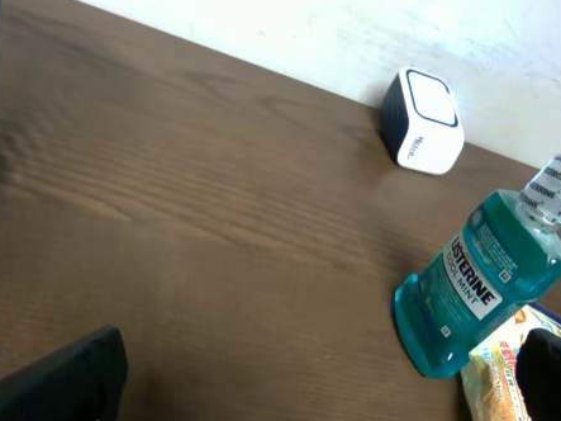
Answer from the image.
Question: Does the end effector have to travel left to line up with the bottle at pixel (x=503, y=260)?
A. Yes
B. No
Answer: B.

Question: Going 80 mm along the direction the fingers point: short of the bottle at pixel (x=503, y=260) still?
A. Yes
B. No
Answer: A.

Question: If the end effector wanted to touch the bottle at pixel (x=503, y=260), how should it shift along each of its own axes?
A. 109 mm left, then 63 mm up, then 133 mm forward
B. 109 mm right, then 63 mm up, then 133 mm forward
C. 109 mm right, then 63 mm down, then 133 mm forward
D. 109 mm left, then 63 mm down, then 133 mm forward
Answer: C.

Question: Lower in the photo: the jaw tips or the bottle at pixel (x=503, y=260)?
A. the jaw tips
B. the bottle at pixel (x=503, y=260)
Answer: A.

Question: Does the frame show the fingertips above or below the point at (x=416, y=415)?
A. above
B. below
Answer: A.

